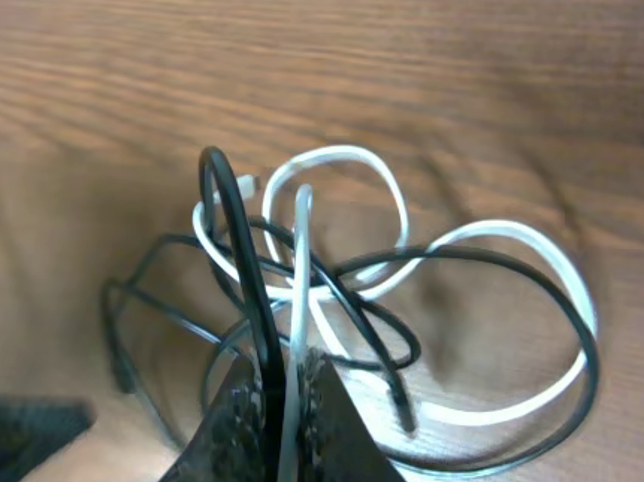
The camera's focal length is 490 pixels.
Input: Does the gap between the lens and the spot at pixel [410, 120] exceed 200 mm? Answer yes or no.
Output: yes
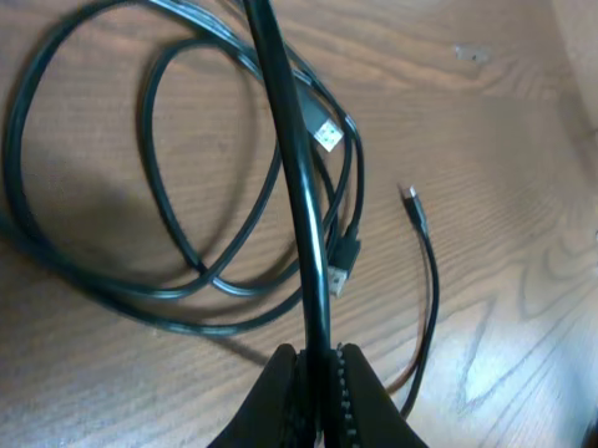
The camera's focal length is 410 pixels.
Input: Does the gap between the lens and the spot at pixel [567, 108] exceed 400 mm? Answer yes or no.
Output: yes
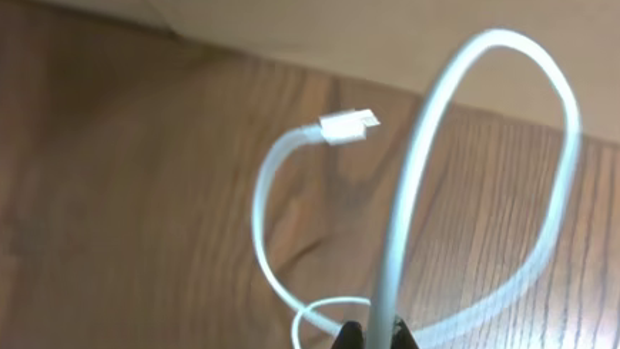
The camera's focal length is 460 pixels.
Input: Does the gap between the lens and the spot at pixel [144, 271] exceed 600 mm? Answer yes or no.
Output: no
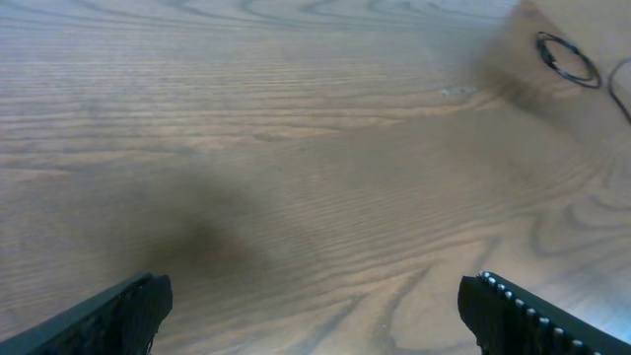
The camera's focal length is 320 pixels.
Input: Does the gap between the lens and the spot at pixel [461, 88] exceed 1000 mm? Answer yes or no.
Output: no
